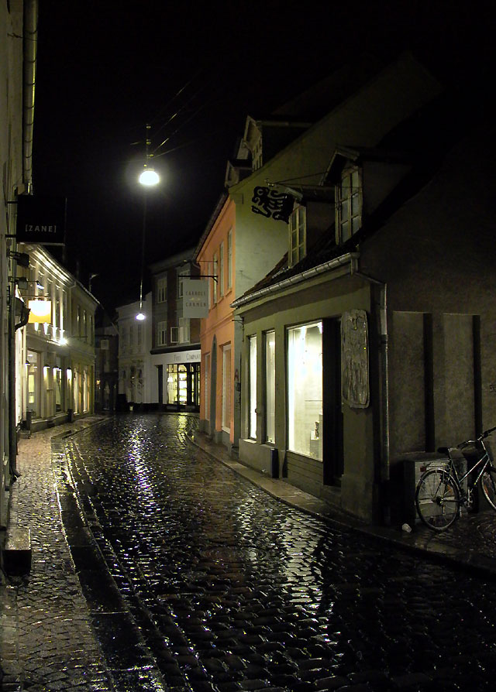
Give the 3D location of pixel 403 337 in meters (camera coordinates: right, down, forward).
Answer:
(2.39, -0.14, 10.42)

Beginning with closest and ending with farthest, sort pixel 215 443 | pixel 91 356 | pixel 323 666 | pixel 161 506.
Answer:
pixel 323 666, pixel 161 506, pixel 215 443, pixel 91 356

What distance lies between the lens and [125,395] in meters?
59.5

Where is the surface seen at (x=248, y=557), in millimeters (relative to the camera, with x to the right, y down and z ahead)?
(5, 2629, 8398)

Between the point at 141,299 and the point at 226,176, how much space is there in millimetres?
29449

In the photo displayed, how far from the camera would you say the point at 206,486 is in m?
14.0

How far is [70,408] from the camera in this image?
35812mm

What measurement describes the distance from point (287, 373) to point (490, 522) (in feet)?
19.0

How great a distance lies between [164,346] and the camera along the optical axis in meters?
53.3

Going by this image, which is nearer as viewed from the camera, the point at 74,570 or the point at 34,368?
the point at 74,570

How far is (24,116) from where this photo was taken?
1301 centimetres

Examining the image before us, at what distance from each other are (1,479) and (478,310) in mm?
7669

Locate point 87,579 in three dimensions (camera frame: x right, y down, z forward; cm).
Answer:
(-180, 261, 757)

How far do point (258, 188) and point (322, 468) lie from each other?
1045 cm

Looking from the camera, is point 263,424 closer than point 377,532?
No

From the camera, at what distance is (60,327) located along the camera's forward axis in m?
33.9

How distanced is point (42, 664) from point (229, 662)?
140cm

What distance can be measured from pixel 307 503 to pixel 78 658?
705 cm

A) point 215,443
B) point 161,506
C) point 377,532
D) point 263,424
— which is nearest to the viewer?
point 377,532

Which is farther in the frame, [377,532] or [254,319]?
[254,319]

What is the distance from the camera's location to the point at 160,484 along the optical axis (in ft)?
46.5

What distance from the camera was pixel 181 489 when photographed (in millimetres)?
13555

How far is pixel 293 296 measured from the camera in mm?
14133
